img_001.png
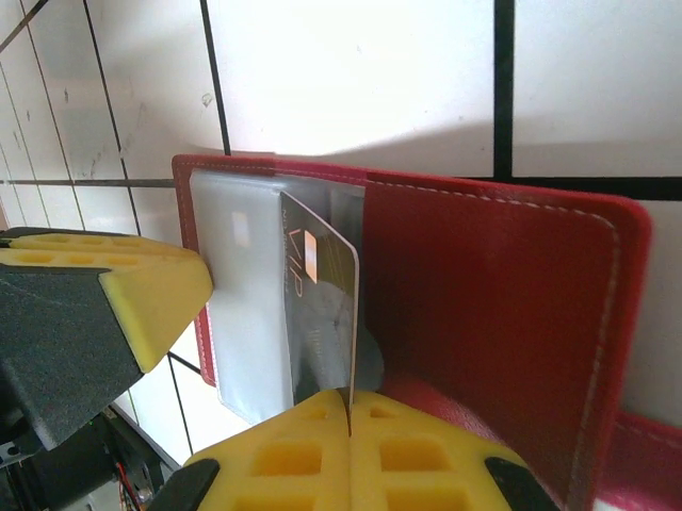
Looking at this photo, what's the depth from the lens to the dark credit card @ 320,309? 10.6 centimeters
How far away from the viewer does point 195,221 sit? 15.9 centimeters
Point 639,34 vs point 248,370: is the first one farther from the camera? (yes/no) No
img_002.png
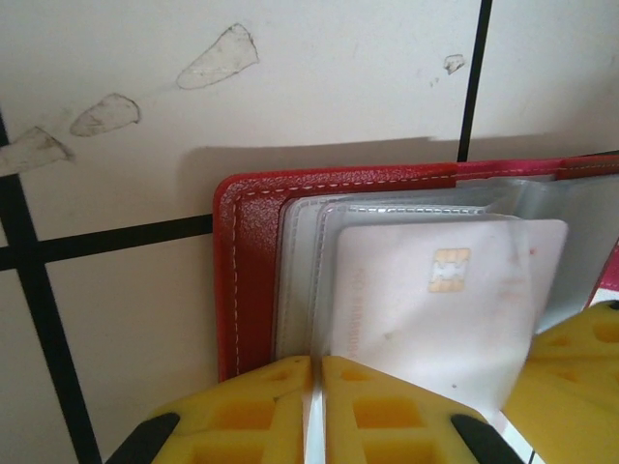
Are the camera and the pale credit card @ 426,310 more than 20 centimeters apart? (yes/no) No
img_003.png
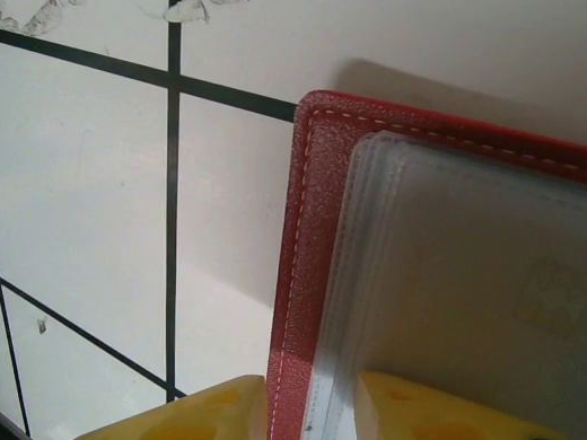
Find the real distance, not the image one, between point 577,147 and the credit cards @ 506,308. 2.7 centimeters
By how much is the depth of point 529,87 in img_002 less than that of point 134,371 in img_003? 5.0 centimeters
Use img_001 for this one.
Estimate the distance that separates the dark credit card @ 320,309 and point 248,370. 6.2 centimeters
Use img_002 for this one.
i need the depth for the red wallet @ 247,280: 7.8 centimeters
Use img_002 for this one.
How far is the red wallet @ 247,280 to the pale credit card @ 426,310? 4.4 centimeters
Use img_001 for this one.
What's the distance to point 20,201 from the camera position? 42.5 centimeters
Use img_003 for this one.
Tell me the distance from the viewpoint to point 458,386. 7.8 centimeters
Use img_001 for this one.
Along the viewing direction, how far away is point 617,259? 7.0 centimeters
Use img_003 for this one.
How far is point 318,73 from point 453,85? 2.6 centimeters
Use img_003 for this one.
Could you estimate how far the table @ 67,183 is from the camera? 14.2 centimeters
